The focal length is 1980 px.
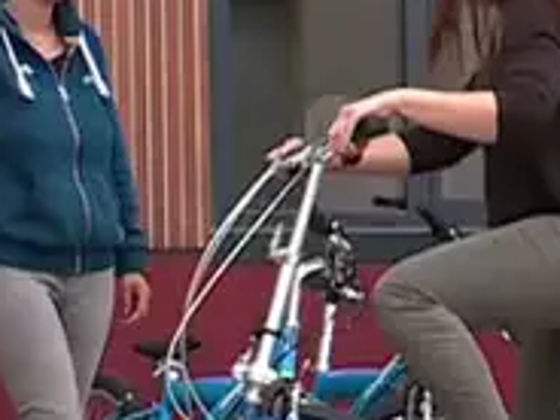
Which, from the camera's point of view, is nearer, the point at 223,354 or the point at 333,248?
the point at 333,248

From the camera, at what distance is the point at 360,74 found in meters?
6.71

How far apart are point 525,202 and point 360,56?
9.46ft

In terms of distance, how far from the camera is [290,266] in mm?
3745

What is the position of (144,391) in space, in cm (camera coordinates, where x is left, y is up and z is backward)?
(40, -54, -591)

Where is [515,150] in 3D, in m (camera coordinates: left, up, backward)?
(-0.46, 0.11, -3.83)

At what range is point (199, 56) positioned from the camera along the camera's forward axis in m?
6.36

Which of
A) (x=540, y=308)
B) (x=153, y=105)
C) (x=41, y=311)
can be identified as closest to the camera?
(x=540, y=308)

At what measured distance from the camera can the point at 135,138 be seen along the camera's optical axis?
627 centimetres

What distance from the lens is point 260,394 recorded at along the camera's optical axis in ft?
12.1

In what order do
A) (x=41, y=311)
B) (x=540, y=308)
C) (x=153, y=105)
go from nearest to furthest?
(x=540, y=308) < (x=41, y=311) < (x=153, y=105)

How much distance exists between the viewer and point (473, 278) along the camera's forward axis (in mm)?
3704

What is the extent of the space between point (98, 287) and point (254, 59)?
2099 millimetres

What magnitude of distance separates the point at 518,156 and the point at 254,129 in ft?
8.98

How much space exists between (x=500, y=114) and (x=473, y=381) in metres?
0.50

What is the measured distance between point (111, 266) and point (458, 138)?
116cm

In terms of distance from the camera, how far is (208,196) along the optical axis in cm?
638

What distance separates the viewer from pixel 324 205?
646cm

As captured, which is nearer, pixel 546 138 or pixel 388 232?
pixel 546 138

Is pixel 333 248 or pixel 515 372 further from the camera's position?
pixel 333 248

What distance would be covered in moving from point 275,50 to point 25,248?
2.29 meters

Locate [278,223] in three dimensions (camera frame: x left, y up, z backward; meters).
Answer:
(0.00, -0.04, -5.78)

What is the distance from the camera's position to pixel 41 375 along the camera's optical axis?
14.3 ft
